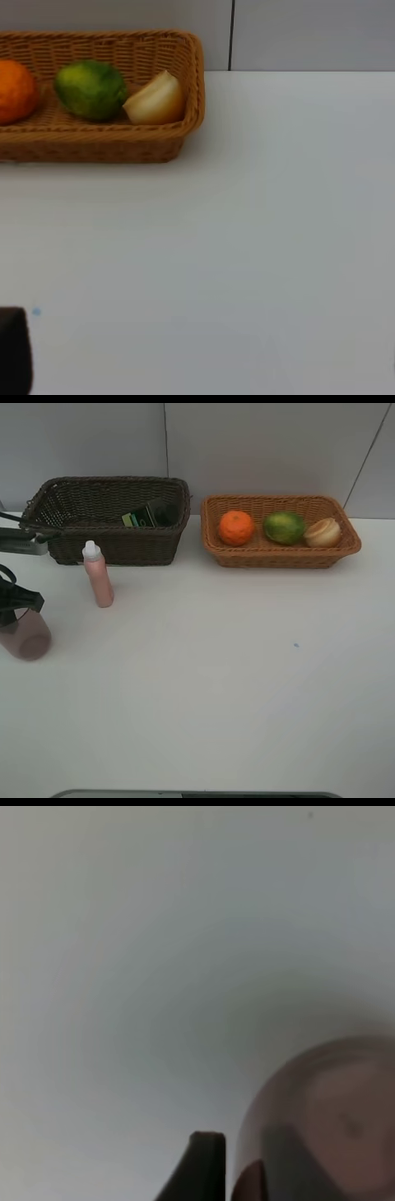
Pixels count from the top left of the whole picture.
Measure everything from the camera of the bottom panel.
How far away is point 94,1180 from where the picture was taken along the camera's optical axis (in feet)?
0.507

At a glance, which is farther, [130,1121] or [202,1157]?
[130,1121]

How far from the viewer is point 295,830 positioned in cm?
12.2

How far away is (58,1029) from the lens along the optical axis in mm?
141

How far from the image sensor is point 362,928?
0.419ft

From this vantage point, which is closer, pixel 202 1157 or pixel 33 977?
pixel 202 1157

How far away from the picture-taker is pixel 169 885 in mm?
128

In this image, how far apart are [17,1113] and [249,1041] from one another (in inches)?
2.92

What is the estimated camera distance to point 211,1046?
0.140 m

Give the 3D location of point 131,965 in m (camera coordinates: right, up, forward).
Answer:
(-0.019, 0.011, 0.134)

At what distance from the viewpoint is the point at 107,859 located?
127mm

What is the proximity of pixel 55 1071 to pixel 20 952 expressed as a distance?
3.7 centimetres

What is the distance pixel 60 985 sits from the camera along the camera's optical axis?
0.137 m

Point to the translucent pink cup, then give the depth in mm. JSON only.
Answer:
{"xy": [376, 1130], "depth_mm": 143}

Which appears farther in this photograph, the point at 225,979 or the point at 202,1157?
the point at 225,979

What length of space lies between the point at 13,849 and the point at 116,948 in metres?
0.037

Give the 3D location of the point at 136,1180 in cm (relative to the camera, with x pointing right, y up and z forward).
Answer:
(-1.9, -5.6, 15.4)
